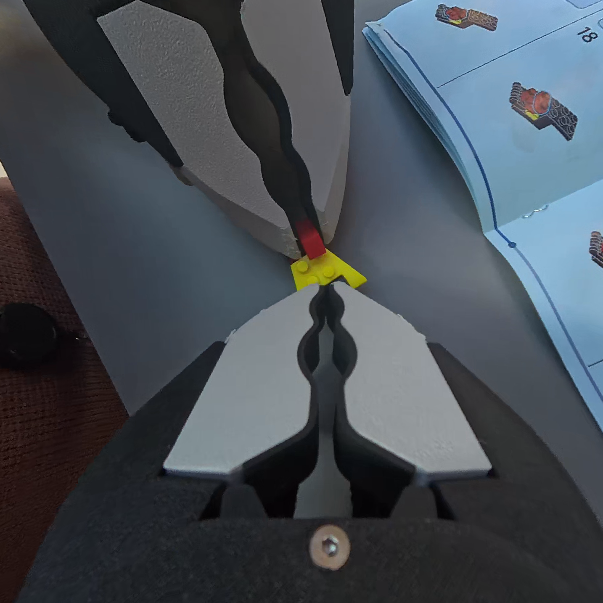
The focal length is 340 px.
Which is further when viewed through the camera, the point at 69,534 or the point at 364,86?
the point at 364,86

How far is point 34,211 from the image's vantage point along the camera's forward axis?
20.3 cm

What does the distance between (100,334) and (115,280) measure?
2.8 centimetres

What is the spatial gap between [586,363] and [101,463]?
0.549ft

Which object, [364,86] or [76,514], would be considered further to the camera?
[364,86]

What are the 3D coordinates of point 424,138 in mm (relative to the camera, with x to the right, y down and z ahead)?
(62, -81, 165)

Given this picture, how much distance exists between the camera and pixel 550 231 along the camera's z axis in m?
0.141

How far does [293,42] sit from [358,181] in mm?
69

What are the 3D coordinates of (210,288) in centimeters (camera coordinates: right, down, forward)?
(-4.4, -0.6, 17.3)

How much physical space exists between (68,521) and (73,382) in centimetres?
15.4

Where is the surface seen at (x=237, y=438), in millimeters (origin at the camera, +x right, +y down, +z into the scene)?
(-12, 28, 69)

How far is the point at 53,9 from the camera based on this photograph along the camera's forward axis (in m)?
0.099

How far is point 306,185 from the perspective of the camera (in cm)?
13.3

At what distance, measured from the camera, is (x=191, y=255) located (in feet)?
0.586

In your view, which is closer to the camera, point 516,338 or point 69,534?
point 69,534

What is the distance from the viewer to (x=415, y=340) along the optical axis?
0.093 meters

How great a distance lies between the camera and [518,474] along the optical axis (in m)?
0.059

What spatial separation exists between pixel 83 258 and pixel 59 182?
0.166 feet

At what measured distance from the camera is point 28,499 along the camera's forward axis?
0.163 m

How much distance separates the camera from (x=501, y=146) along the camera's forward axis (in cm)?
14.0

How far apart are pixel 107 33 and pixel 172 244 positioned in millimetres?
93

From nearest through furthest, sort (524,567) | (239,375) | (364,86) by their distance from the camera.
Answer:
(524,567) < (239,375) < (364,86)

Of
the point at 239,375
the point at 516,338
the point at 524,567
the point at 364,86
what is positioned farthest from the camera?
the point at 364,86
